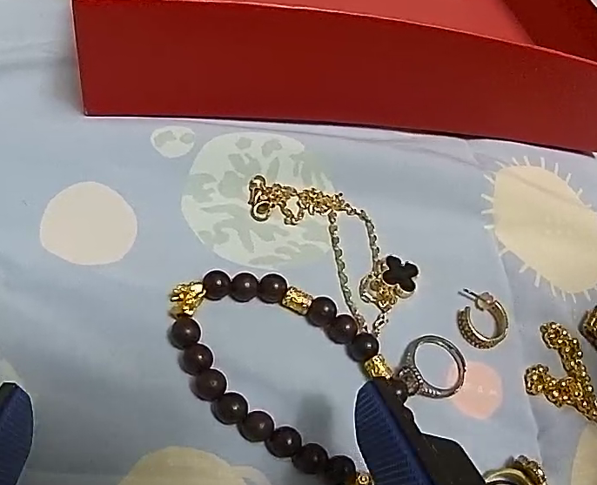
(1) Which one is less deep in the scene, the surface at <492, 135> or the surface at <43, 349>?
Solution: the surface at <43, 349>
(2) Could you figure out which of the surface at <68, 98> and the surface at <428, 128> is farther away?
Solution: the surface at <428, 128>
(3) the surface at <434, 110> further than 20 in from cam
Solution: no
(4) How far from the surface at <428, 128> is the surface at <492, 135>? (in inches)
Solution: 1.3 in
